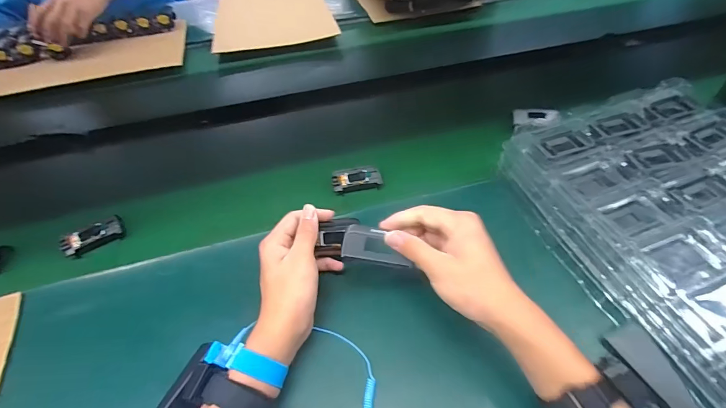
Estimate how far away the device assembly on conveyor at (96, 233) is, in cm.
49.8
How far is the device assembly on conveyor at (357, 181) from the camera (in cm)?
54.1
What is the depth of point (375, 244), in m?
0.377
